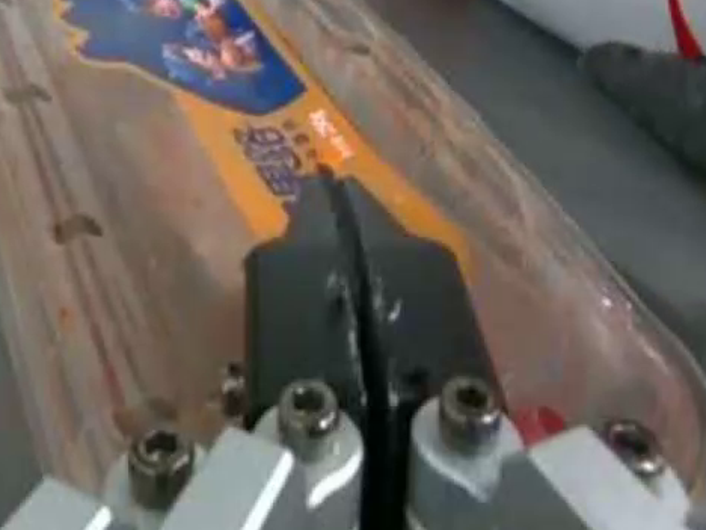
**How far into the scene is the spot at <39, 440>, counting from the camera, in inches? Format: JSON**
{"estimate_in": 5.3}

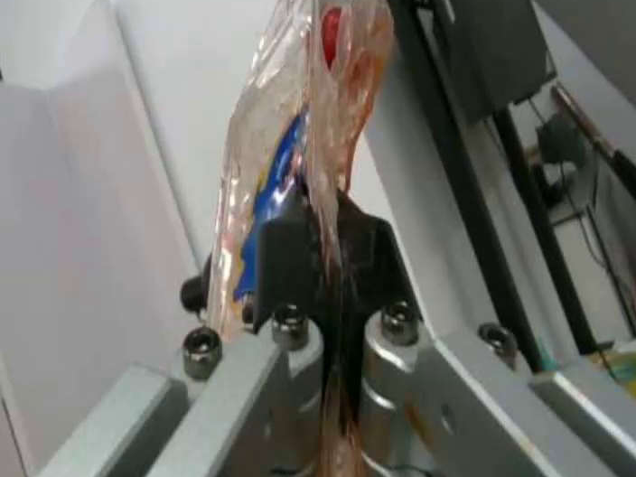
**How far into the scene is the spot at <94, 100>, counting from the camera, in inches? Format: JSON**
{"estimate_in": 45.3}

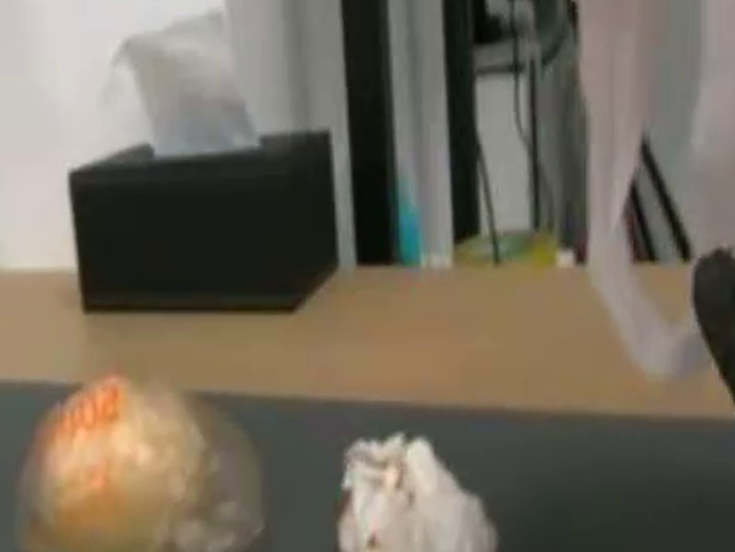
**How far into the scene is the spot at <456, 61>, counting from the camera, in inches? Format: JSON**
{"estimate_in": 55.8}

